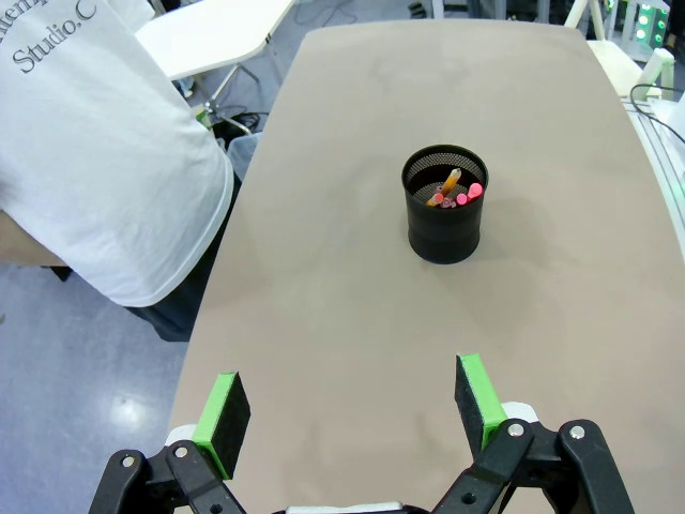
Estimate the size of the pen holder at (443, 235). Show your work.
Physical span ≈ 12.5 cm
Opposite edges: (444, 145), (444, 262)
Apparent span = 262 − 145 = 117 px
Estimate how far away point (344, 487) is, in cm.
32.4
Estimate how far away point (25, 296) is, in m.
1.96
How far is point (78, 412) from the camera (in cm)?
147.0
